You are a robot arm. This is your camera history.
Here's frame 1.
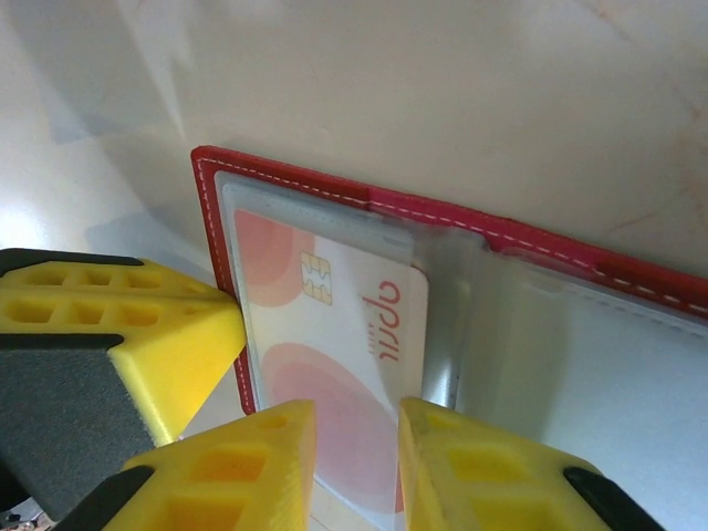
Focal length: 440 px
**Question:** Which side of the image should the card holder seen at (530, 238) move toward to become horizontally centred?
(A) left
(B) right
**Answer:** (A) left

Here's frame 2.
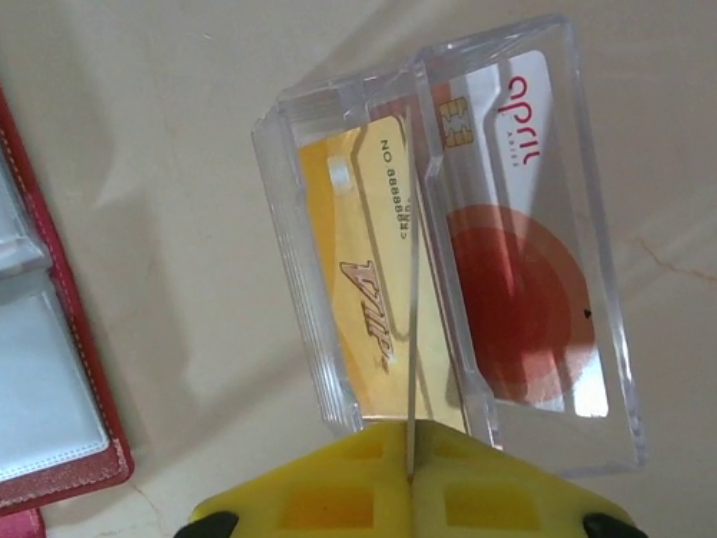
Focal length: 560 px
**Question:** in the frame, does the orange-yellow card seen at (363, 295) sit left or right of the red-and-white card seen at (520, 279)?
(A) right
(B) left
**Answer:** (B) left

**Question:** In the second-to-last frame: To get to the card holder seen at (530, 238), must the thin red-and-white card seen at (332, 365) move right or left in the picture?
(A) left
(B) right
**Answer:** (B) right

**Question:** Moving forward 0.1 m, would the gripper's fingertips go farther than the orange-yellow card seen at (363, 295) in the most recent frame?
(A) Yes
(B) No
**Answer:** (A) Yes

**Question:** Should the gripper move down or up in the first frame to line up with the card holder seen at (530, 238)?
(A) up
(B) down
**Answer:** (A) up

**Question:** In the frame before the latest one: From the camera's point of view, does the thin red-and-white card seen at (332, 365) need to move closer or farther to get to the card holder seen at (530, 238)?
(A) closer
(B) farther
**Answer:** (A) closer

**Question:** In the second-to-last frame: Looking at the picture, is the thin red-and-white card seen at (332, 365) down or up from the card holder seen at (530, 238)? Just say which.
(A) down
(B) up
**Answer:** (A) down

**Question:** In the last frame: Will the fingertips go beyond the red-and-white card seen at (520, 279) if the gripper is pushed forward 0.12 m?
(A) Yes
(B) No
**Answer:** (A) Yes

